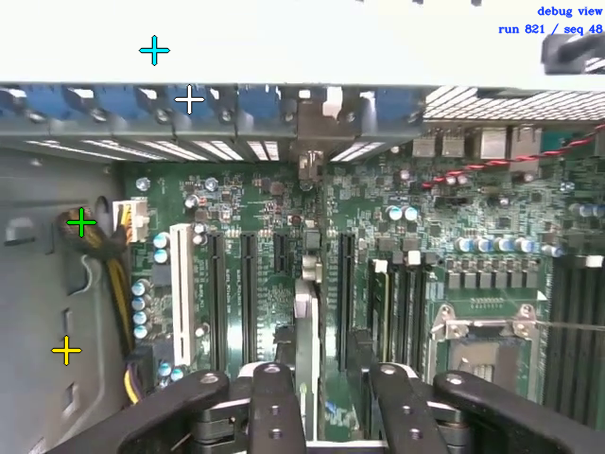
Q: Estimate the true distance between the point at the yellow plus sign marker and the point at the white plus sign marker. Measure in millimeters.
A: Measured point to point, the point at the yellow plus sign marker and the point at the white plus sign marker are 144mm apart.
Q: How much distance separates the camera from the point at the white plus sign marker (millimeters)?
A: The point at the white plus sign marker sits 110mm from the camera.
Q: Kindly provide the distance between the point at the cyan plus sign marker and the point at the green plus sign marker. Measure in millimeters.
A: The 3D distance between the point at the cyan plus sign marker and the point at the green plus sign marker comes to 113mm.
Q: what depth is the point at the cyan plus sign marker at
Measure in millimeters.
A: The distance from the camera to the point at the cyan plus sign marker is 79mm.
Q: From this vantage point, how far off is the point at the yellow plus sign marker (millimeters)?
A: Along the camera's viewing axis, the point at the yellow plus sign marker is 179mm out.
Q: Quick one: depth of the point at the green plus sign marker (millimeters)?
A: The point at the green plus sign marker appears at a camera distance of 164mm.
